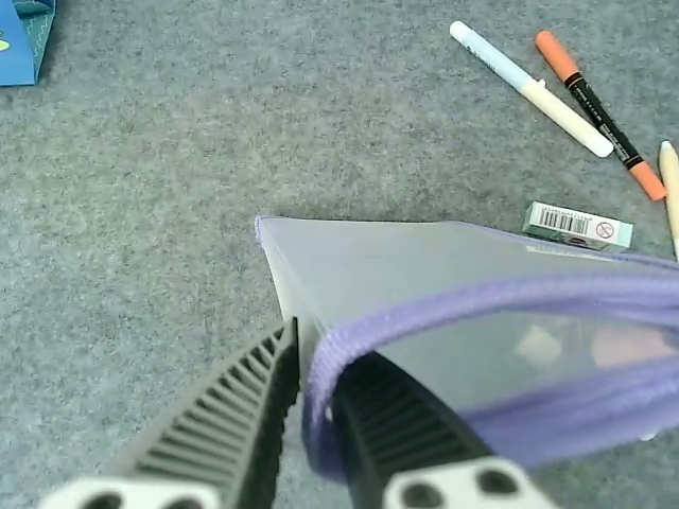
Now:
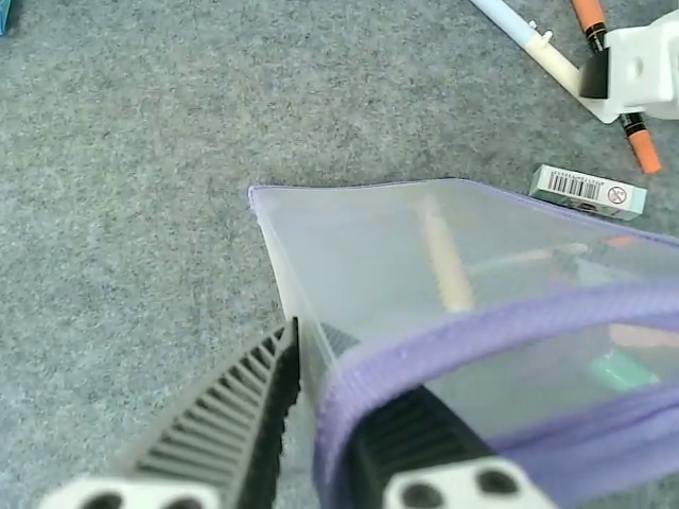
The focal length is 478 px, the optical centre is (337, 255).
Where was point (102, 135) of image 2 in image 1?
[123, 175]
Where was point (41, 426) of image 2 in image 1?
[56, 451]
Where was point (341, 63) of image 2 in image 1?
[345, 109]
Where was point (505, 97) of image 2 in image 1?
[498, 139]
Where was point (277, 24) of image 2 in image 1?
[286, 75]
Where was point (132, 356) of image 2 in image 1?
[145, 383]
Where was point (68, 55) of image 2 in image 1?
[94, 103]
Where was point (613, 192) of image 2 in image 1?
[601, 227]
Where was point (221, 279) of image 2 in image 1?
[231, 309]
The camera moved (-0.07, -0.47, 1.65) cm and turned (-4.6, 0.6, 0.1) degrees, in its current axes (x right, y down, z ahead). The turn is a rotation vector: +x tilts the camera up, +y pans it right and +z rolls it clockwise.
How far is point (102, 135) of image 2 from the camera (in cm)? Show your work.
Match in image 1: (123, 175)
Lens distortion: small
With the camera's turn undone = (123, 175) rotated by (4.6, -0.6, -0.1) degrees = (113, 135)
Parallax in x = 113 - 102 = 11 px
Pixels from centre = 113 - 337 = -224 px
Depth = (focal length * move right - pixels from centre * move ahead) / parallax = (478 * (-0.07) - (-224) * 1.65) / 11 = (-33.46 - (-369.6)) / 11 = 336.14 / 11 = 30.6 cm
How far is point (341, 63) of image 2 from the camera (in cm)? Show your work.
Match in image 1: (345, 109)
Lens distortion: small
With the camera's turn undone = (345, 109) rotated by (4.6, -0.6, -0.1) degrees = (340, 66)
Parallax in y = 66 - 63 = 3 px, too small to triangulate
Depth: about 31.4 cm
